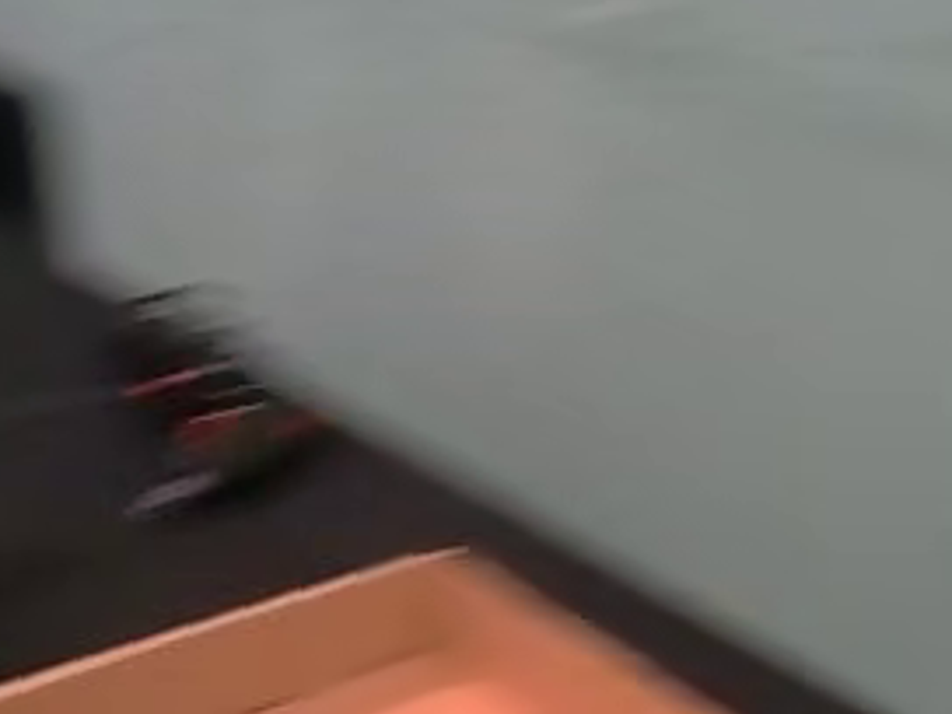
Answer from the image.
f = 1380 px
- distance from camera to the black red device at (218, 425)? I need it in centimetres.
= 59.5
